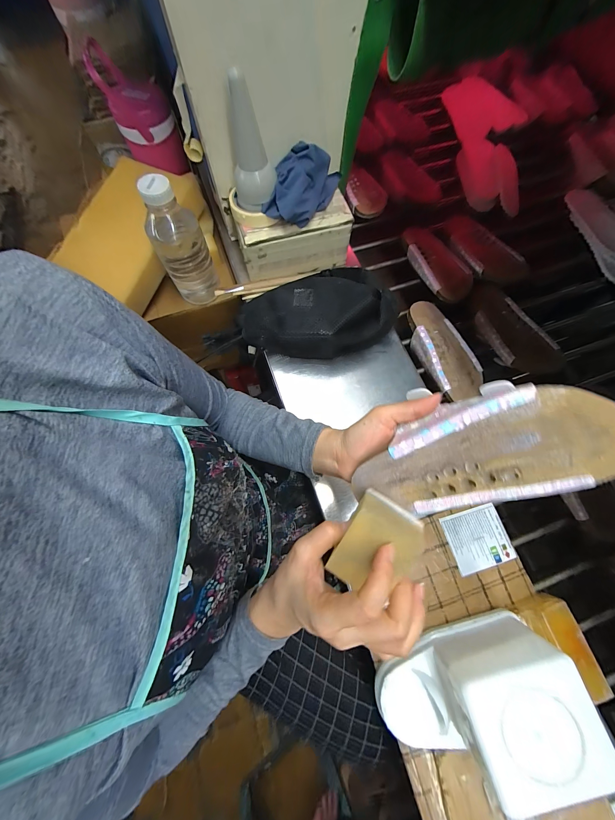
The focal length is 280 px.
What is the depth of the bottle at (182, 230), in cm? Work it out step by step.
Endpoints: (145, 174), (209, 303)
Real span ~ 25.6 cm
Span in the image = sqrt((209 - 145)**2 + (303 - 174)**2) = 144 px
Distance from the camera = focal length * real span / span in the image = 280 * 25.6 / 144 = 49.8 cm
